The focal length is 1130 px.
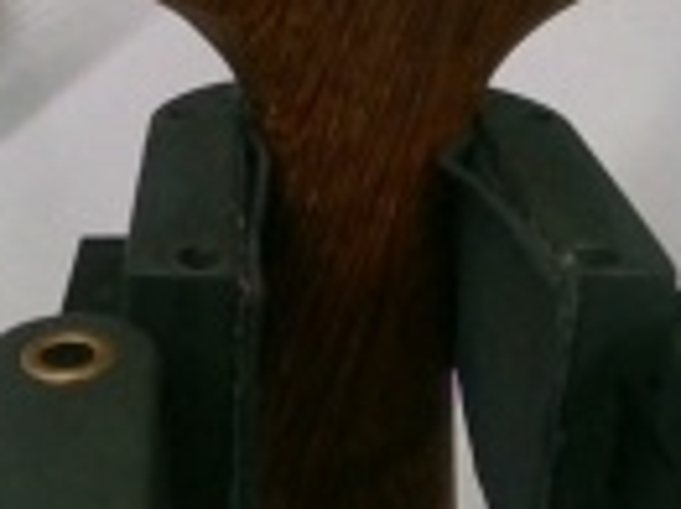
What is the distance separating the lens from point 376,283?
3.45 inches

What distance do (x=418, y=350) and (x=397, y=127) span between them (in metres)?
0.018

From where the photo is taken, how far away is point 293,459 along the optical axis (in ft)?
0.293

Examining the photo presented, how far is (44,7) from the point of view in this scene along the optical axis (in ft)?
0.922

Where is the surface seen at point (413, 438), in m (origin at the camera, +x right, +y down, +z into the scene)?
(0.005, 0.014, 0.091)

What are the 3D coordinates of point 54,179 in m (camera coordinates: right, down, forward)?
(-0.064, -0.017, 0.245)

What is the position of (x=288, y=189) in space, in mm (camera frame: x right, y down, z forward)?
(-4, -5, 86)

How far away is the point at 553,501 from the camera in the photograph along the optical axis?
7.8 cm

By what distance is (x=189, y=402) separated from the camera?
7.5 cm

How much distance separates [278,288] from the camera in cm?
8.8

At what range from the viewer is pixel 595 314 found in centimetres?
7.3

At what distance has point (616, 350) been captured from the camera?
74 mm

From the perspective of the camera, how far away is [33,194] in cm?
24.4
